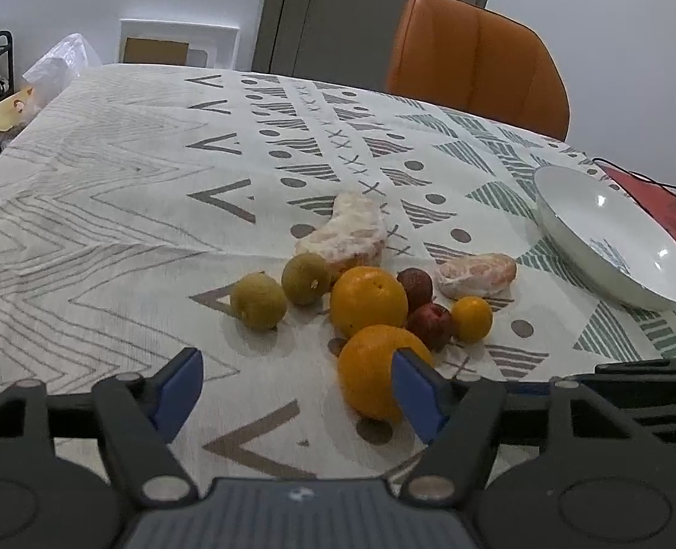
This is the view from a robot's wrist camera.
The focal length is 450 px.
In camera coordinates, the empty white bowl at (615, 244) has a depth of 407 mm.
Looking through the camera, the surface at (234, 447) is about 164 mm away.
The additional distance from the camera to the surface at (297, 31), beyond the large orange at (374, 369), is 1346 mm.
